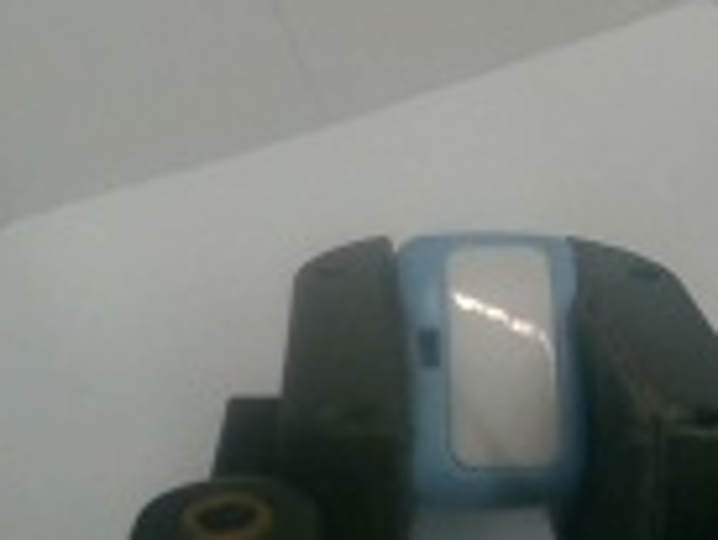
Pixel [453, 422] sits 3.5 inches from the camera.
Of pixel [348, 327] and pixel [290, 86], the lower depth value goes to pixel [348, 327].
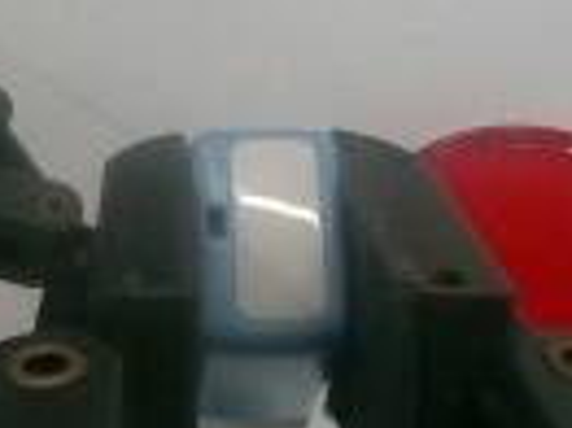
Pixel [382, 316] sits 3.2 inches from the camera.
Of pixel [526, 377] and pixel [272, 10], the lower depth value goes to pixel [526, 377].
